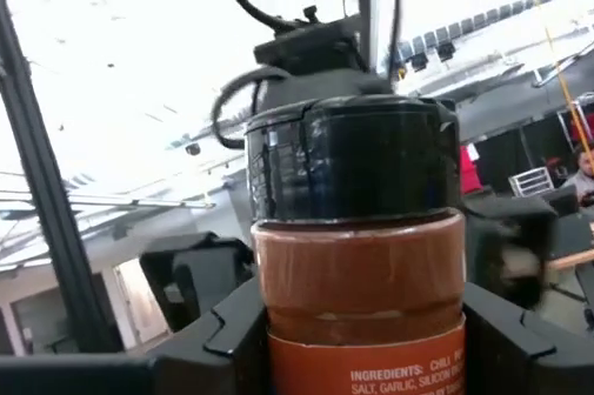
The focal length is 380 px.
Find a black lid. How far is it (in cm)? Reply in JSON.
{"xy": [352, 156], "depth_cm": 6.1}
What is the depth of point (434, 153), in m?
0.065
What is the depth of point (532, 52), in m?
4.338
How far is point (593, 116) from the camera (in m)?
4.011
